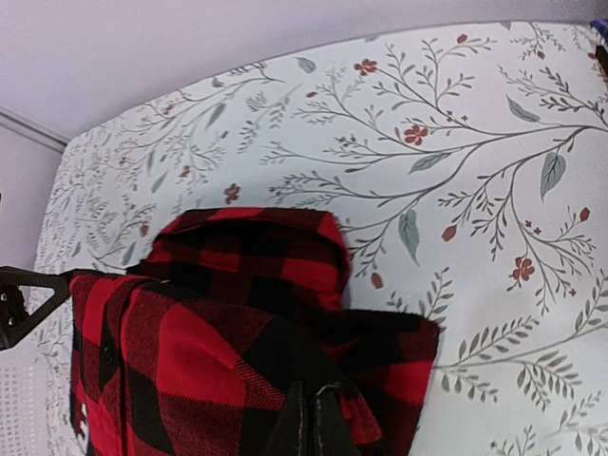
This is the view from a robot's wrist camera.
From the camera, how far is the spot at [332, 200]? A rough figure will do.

0.21 m

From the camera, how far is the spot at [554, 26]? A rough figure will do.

0.16 m

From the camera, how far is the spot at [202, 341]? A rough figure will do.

0.12 m

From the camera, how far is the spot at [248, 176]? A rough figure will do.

0.25 m

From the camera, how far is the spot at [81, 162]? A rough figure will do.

0.44 m

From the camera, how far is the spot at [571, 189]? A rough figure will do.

0.14 m

